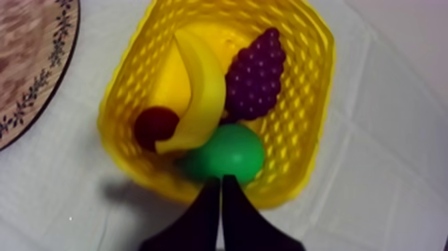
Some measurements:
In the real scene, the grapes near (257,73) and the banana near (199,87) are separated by 6 cm, point to point.
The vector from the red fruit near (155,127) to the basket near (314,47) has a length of 18 cm.
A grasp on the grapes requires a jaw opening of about 6 cm.
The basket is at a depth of 26 cm.
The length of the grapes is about 10 cm.
